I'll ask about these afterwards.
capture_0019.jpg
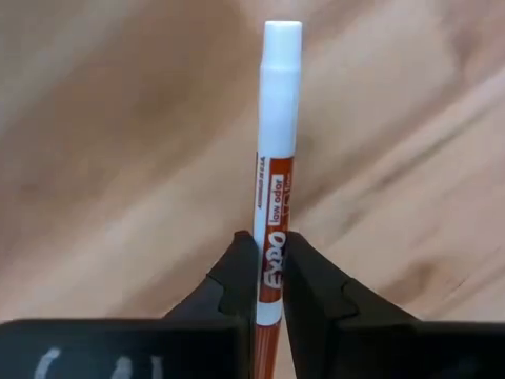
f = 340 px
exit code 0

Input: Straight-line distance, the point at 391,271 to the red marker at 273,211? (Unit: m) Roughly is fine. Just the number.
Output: 0.09
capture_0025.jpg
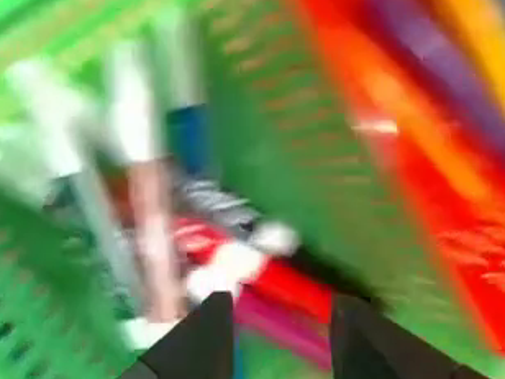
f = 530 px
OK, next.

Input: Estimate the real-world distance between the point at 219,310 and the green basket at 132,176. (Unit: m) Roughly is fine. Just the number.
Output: 0.06
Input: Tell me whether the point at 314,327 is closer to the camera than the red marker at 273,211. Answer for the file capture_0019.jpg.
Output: yes
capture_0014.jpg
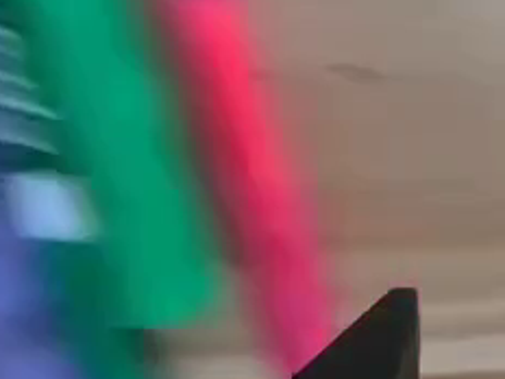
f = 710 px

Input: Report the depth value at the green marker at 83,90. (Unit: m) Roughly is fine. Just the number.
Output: 0.12
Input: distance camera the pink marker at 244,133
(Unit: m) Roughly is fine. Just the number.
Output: 0.13
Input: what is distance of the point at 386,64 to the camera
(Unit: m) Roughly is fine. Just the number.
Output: 0.13
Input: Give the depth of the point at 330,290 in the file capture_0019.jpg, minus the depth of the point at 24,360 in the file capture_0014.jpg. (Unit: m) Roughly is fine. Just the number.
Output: -0.07
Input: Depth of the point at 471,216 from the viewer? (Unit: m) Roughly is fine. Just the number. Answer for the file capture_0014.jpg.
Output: 0.13
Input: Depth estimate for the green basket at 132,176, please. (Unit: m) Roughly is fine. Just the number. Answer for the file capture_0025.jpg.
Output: 0.15
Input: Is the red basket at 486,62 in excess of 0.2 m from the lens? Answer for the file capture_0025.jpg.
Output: no
